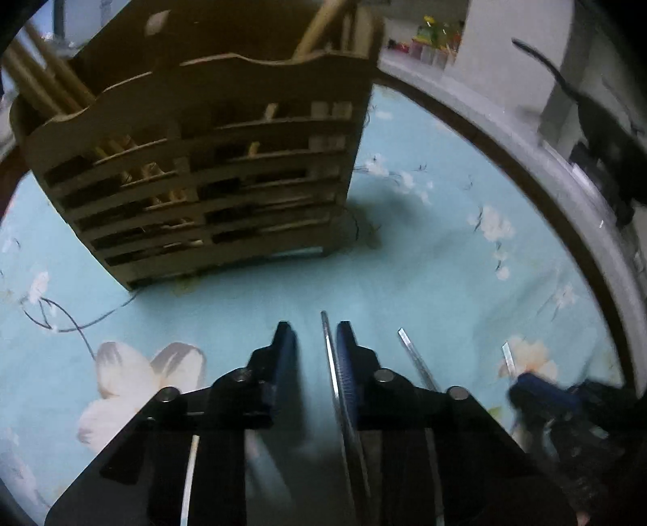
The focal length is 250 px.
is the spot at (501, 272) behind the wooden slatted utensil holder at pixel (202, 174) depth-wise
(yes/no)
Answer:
yes
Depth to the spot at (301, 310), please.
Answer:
That's 13.4 cm.
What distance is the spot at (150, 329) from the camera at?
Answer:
The spot at (150, 329) sits about 11.7 cm away.
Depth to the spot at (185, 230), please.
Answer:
Depth: 10.3 cm.
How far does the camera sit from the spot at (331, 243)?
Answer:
About 16.1 cm from the camera.
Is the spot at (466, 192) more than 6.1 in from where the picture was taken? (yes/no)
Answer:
yes
